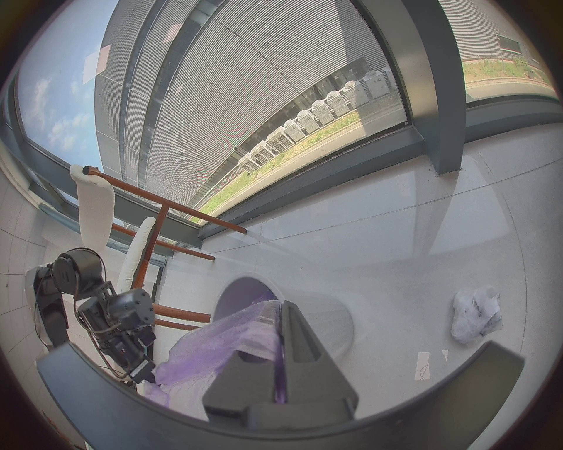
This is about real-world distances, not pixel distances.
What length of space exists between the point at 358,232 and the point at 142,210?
1.306m

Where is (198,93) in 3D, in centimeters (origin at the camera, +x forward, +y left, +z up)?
(31.8, 23.5, 37.8)

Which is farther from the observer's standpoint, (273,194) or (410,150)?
(273,194)

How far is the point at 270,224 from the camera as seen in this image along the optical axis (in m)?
0.627

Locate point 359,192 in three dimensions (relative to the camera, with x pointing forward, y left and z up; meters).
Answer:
(0.398, -0.224, 0.093)

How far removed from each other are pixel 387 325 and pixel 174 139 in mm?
860

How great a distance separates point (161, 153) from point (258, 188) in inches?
18.79

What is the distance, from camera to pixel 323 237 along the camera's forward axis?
433 mm

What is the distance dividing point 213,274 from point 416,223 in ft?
3.128

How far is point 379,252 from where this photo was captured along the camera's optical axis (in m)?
0.312

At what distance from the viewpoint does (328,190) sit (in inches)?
18.85

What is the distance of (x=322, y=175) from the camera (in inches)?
17.86

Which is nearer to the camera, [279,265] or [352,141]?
[352,141]

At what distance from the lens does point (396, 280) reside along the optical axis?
0.265m

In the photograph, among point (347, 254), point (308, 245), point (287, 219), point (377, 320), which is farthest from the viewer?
point (287, 219)

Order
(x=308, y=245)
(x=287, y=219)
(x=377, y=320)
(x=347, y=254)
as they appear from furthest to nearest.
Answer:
(x=287, y=219) > (x=308, y=245) > (x=347, y=254) > (x=377, y=320)

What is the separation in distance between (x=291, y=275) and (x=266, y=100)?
51.0 cm

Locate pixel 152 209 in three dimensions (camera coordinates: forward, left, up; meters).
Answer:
(0.917, 0.951, 0.118)

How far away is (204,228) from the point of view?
1.112m

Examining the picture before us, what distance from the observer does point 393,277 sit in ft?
0.888

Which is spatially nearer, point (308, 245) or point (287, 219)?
point (308, 245)

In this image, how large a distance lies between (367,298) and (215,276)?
30.99 inches

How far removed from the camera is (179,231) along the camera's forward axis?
1.059m
